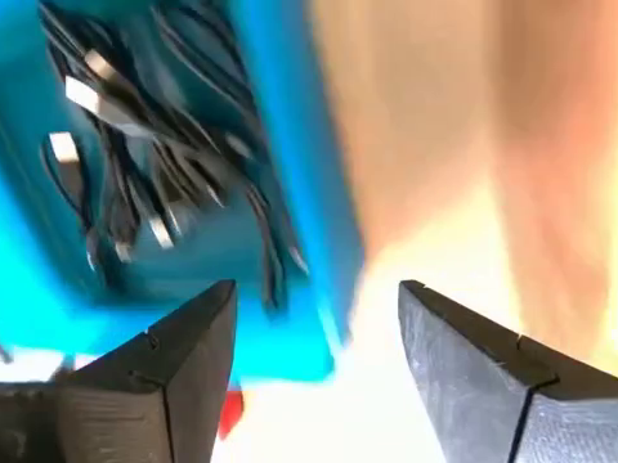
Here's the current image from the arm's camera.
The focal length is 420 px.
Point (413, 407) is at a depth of 24.2 cm.
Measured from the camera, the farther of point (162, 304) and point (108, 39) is point (162, 304).
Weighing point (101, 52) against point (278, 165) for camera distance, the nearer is point (278, 165).
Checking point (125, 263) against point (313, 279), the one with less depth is point (313, 279).
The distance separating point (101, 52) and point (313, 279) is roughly 14.3 cm.
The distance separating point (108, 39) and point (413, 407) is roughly 25.3 cm.
